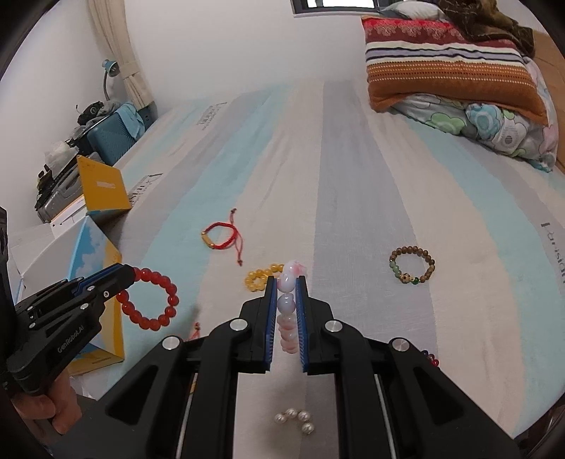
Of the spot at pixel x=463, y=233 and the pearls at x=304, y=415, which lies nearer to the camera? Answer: The spot at pixel x=463, y=233 and the pearls at x=304, y=415 differ in depth, and the closer of them is the pearls at x=304, y=415.
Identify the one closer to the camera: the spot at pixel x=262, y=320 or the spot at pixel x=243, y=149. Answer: Of the spot at pixel x=262, y=320 and the spot at pixel x=243, y=149, the lower depth value goes to the spot at pixel x=262, y=320.
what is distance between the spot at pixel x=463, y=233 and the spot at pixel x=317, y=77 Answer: The direct distance between the spot at pixel x=463, y=233 and the spot at pixel x=317, y=77 works out to 102.3 cm.
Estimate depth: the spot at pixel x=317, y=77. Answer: The distance between the lens and the spot at pixel x=317, y=77 is 90.5 cm.
